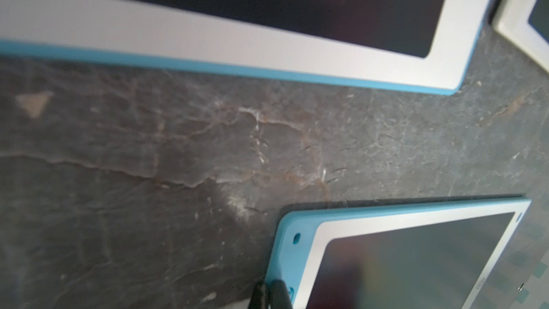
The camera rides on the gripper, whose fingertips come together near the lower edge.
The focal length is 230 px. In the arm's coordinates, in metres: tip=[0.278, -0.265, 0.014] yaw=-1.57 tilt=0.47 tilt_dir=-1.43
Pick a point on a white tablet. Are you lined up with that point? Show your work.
White tablet: at (356, 23)
Going straight down, the gripper lands at: (262, 289)
Error right in the image ≈ 0.030 m
Error up in the image ≈ 0.093 m
Image right, in the arm's axes = (cos(yaw), sin(yaw)) = (cos(-1.57), sin(-1.57)) = (0.001, -1.000)
Image up, in the arm's axes = (-sin(yaw), cos(yaw)) = (1.000, 0.001)
Move = error right × image right + error up × image up = 0.030 × (0.001, -1.000) + 0.093 × (1.000, 0.001) = (0.093, -0.030) m
Goal = tip + move = (0.278, -0.265) + (0.093, -0.030) = (0.371, -0.295) m
Length of the move = √(0.093² + (-0.030)²) = 0.098 m
Lined up (within 0.02 m)? 0.098 ≥ 0.02, so no
